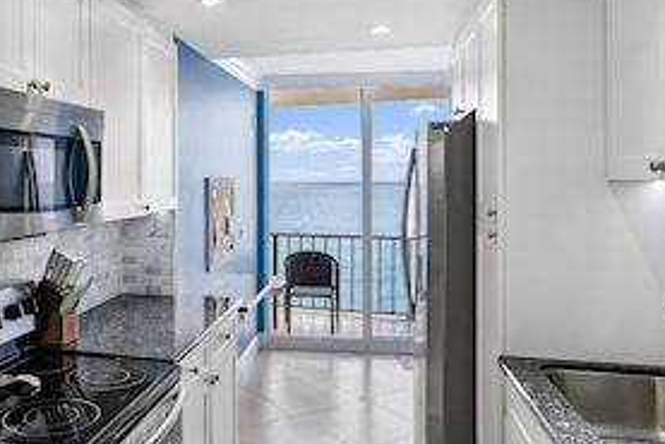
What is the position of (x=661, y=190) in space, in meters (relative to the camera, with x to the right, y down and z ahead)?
(1.08, -0.12, 2.55)

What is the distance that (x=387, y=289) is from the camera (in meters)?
6.24

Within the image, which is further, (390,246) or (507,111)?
(390,246)

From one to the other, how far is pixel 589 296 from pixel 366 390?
2694mm

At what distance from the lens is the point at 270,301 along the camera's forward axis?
6.33 meters

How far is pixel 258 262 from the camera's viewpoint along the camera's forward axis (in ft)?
20.1

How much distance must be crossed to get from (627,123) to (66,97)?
186cm

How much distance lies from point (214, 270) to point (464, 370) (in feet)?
6.85

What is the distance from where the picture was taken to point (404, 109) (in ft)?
20.1

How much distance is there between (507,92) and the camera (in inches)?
101

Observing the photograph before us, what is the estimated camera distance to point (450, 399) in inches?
119

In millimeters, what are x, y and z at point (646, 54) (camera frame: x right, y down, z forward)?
(925, -523, 2234)

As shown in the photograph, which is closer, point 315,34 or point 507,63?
point 507,63

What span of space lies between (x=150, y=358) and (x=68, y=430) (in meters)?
0.67

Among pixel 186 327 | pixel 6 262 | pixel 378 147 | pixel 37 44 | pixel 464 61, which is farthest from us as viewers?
pixel 378 147

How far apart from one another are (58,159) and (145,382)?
759 mm

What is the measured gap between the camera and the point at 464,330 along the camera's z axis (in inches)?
118

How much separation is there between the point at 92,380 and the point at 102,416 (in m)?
0.34

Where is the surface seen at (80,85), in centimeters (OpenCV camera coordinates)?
(-92, -50, 228)

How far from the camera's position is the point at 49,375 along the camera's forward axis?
2.08 m

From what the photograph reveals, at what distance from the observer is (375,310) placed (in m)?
6.12

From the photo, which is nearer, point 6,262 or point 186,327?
point 6,262

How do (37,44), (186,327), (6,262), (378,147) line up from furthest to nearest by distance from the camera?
(378,147) → (186,327) → (6,262) → (37,44)
